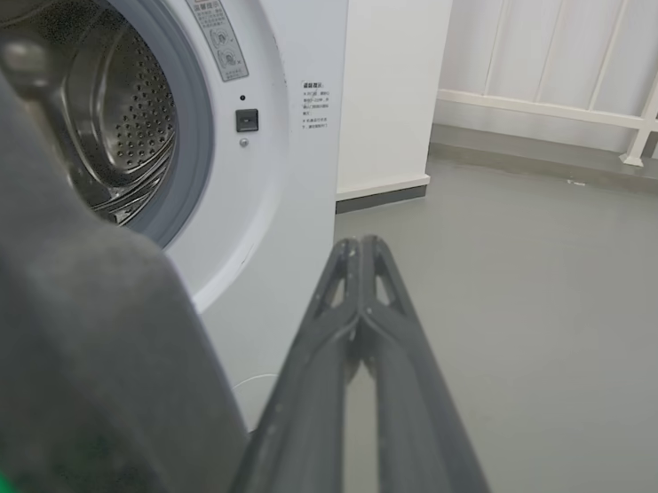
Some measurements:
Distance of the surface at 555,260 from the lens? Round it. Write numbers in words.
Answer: One hundred ten centimetres.
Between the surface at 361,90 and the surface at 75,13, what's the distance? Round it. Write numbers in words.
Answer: Sixty-seven centimetres.
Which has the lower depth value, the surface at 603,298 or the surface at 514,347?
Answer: The surface at 514,347.
